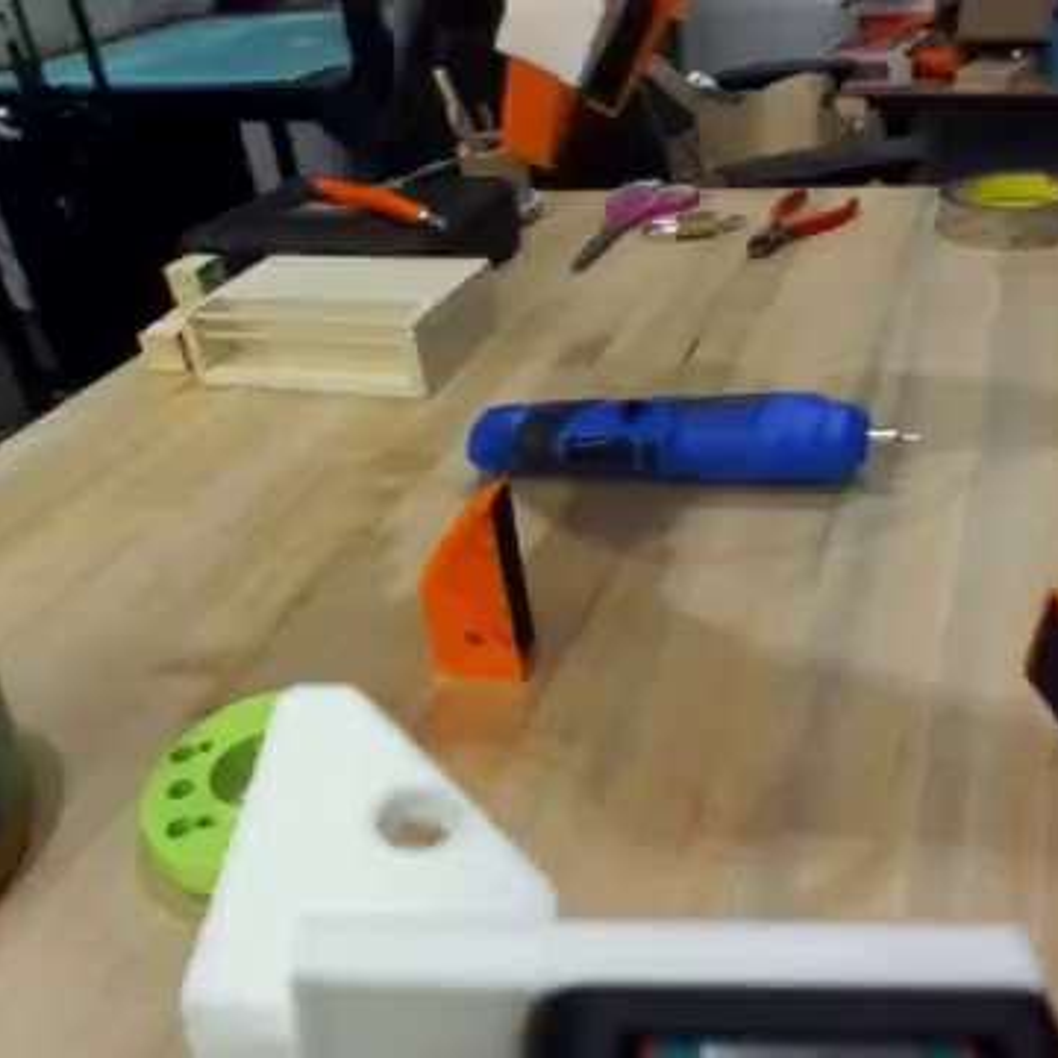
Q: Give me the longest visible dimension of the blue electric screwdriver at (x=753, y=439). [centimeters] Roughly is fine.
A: 23
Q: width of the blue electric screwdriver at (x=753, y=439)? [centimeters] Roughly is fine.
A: 4
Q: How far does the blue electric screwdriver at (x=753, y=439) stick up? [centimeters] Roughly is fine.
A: 4
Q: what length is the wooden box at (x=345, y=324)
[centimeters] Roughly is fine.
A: 21
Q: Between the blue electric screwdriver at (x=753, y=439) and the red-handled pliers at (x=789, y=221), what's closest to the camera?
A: blue electric screwdriver
